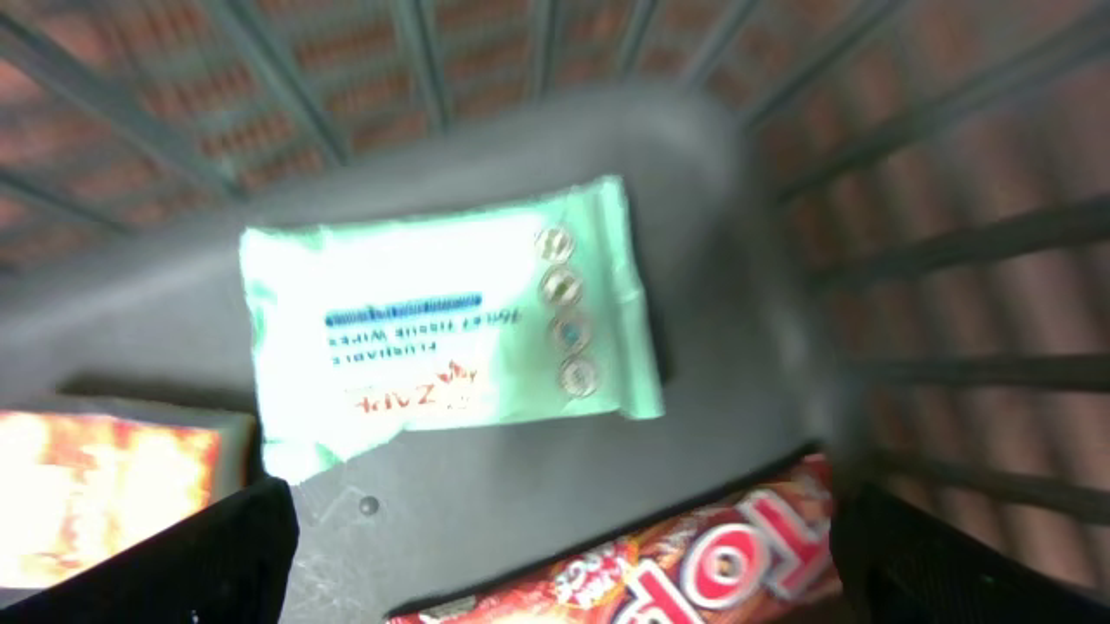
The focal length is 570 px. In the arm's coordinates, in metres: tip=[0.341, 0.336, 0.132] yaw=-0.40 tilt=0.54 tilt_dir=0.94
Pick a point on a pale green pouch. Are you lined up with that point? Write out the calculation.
Pale green pouch: at (448, 321)
Spot straight below the gripper: (512, 426)
Offset right in the picture: about -0.023 m
Offset up in the picture: about 0.036 m
Picture right, in the arm's axes = (cos(yaw), sin(yaw)) = (cos(-0.40), sin(-0.40)) = (0.921, -0.389)
Picture up, in the arm's axes = (-sin(yaw), cos(yaw)) = (0.389, 0.921)
Move = offset right * picture right + offset up * picture up = -0.023 * (0.921, -0.389) + 0.036 * (0.389, 0.921) = (-0.007, 0.042) m
Goal = tip + move = (0.341, 0.336) + (-0.007, 0.042) = (0.334, 0.378) m
Length of the move = sqrt((-0.007)^2 + 0.042^2) = 0.043 m
Lined up (within 0.02 m)? 0.043 >= 0.02, so no
